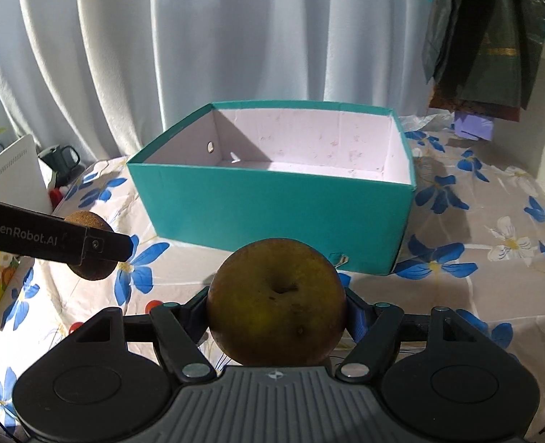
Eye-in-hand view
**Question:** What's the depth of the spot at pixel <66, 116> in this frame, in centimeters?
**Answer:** 43.8

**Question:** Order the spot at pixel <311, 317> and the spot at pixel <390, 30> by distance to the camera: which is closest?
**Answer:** spot at pixel <311, 317>

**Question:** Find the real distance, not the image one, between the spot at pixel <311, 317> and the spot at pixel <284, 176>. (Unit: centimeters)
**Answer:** 13.5

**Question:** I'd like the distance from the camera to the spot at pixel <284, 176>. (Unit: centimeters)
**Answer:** 21.1

